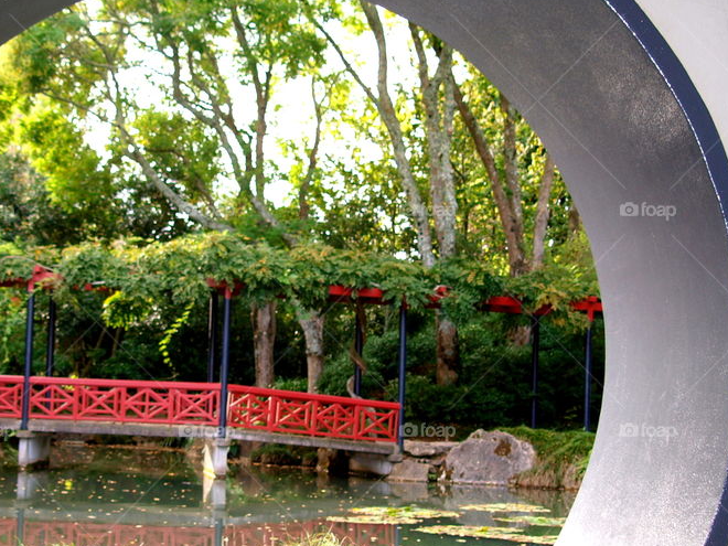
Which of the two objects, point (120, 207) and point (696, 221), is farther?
point (120, 207)

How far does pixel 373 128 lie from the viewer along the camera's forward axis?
21739 mm

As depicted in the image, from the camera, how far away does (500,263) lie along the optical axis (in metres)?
21.9

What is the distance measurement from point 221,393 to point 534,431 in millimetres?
4602

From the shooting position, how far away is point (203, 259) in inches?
593

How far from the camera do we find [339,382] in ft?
61.5

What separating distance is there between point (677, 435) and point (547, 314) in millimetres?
12995

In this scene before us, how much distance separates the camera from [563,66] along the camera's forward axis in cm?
351

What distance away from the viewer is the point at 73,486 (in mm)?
14229

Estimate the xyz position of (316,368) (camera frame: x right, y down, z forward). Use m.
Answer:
(-0.85, 1.70, 19.01)

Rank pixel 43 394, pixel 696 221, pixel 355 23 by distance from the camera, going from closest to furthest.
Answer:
pixel 696 221
pixel 43 394
pixel 355 23

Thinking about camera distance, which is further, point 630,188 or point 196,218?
point 196,218

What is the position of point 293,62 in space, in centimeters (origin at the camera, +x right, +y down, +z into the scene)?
(-114, -345, 1760)

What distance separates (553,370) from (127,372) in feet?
27.0

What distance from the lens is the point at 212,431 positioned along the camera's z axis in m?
15.5

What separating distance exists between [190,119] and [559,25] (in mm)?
17066

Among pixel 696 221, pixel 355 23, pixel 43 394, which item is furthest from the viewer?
pixel 355 23

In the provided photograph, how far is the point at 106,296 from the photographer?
2060 cm

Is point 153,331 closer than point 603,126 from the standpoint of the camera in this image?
No

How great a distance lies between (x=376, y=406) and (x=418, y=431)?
1.13 m

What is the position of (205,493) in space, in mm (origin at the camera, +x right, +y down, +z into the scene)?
(-2084, 2910, 14184)

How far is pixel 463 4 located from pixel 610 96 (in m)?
0.59

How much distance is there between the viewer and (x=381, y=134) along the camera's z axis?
70.8 feet
